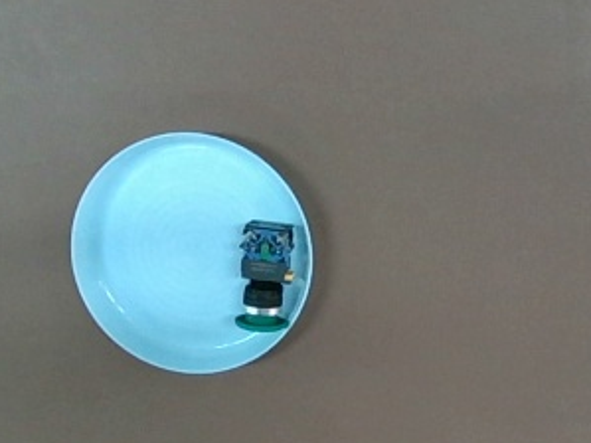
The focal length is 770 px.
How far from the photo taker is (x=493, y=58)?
53.4 cm

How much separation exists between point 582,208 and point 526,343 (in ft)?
0.361

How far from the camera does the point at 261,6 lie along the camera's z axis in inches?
21.87

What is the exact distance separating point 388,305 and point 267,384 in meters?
0.116

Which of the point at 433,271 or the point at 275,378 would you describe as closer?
the point at 433,271

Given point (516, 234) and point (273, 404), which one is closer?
point (516, 234)

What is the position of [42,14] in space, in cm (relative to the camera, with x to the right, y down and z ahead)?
(-18.8, -15.5, 58.5)

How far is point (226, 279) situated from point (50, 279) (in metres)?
0.143

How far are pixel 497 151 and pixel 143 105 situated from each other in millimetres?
266

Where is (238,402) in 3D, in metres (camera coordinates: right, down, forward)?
(-0.044, 0.143, 0.618)

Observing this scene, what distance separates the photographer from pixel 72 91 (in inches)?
23.32

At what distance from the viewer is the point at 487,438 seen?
589 mm

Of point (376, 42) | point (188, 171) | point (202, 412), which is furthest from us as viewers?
point (202, 412)

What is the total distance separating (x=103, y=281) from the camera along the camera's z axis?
614 millimetres

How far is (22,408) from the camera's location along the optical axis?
651 millimetres

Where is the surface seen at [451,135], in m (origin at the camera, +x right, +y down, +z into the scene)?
(0.114, -0.063, 0.550)

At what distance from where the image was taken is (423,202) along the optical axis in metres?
0.563

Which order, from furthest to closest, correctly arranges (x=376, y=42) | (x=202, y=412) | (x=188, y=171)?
(x=202, y=412) → (x=188, y=171) → (x=376, y=42)

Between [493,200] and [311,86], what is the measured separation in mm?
158

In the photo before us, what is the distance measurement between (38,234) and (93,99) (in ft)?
0.382

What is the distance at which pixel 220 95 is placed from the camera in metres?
0.574

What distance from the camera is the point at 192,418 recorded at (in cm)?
62.7

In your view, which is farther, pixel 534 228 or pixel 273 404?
pixel 273 404
